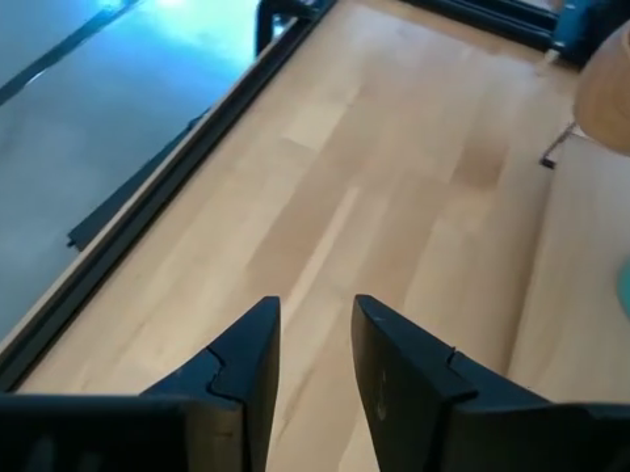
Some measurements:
Operator: How far is point (277, 106) away from point (219, 393)?
A. 6.5 inches
B. 18.9 inches
C. 11.1 inches
D. 3.8 inches
Robot: B. 18.9 inches
Operator: please estimate depth for point (391, 93)
A. 55.8 inches
B. 34.6 inches
C. 21.5 inches
Robot: C. 21.5 inches
Operator: Depth-wise, which is further back, point (185, 143) or point (277, 106)?
A. point (185, 143)
B. point (277, 106)
Robot: B. point (277, 106)
Operator: how far away is point (588, 237) from the camera in this shot
A. 16.1 inches
B. 31.9 inches
Robot: A. 16.1 inches
Operator: farther from camera: point (357, 169) or point (247, 262)?
A. point (247, 262)
B. point (357, 169)
Robot: B. point (357, 169)
